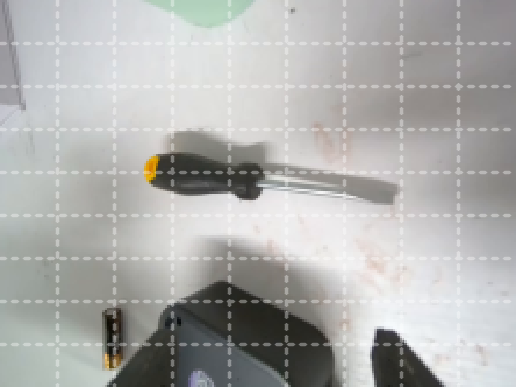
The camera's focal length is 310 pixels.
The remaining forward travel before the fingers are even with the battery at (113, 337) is 11.7 centimetres.
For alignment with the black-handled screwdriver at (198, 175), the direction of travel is left.
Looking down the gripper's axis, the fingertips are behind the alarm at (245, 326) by 5.3 centimetres.
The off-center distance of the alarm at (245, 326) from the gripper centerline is 1.4 centimetres left.
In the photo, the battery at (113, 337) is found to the left of the gripper.
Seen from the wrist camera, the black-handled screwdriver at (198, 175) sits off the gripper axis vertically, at 0.5 centimetres up.
